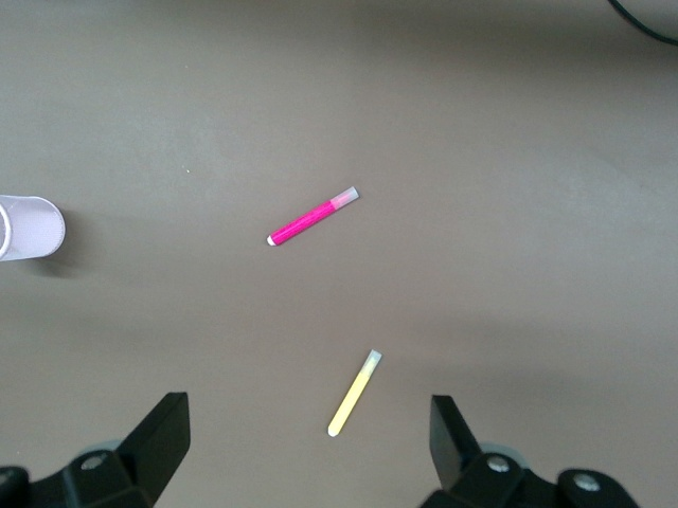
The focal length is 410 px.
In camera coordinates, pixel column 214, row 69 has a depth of 53 centimeters.
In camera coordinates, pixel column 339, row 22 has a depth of 53 centimeters.
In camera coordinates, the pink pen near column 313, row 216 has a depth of 54 centimeters.
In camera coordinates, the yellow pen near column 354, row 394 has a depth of 56 centimeters.
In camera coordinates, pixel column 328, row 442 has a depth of 57 centimeters.
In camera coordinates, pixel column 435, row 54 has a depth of 53 centimeters.
